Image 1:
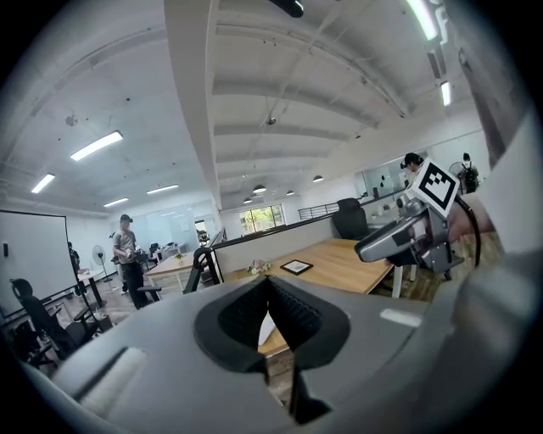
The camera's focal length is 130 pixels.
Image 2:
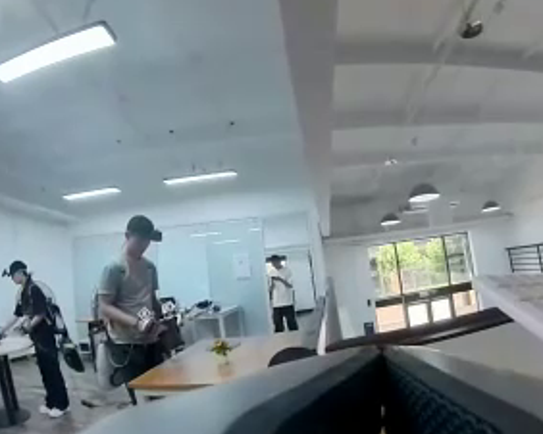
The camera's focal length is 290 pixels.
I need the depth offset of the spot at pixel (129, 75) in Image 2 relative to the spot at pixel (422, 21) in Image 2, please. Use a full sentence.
Relative to the spot at pixel (422, 21) in Image 2, the spot at pixel (129, 75) in Image 2 is further back by 951 mm.

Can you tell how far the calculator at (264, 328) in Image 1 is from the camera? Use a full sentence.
The camera is separated from the calculator at (264, 328) in Image 1 by 376 mm.

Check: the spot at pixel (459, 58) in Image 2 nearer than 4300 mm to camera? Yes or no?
Yes.

